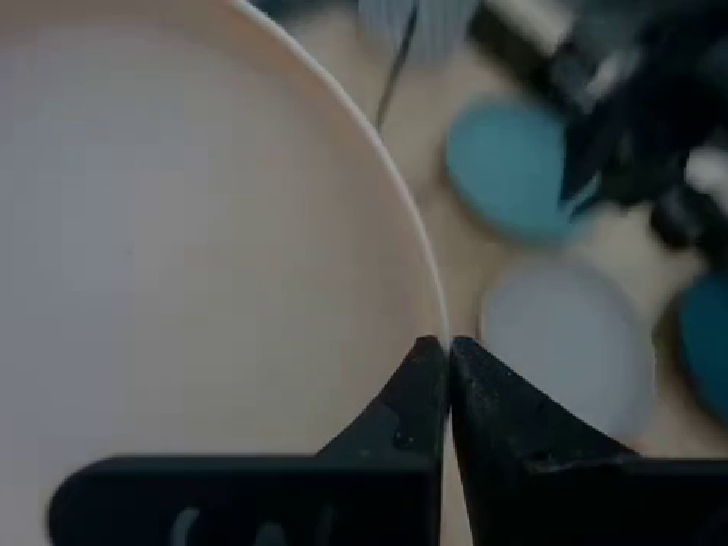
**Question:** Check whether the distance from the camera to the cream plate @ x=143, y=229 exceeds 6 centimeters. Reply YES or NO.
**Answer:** YES

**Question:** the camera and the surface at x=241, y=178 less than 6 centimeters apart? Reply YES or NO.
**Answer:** NO

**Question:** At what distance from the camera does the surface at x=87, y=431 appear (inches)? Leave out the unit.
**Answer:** 5.8

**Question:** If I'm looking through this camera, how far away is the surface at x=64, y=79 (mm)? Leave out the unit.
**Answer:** 135

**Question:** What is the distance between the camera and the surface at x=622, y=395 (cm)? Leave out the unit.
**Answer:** 46.7

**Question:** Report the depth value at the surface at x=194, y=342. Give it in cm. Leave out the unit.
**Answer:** 14.5

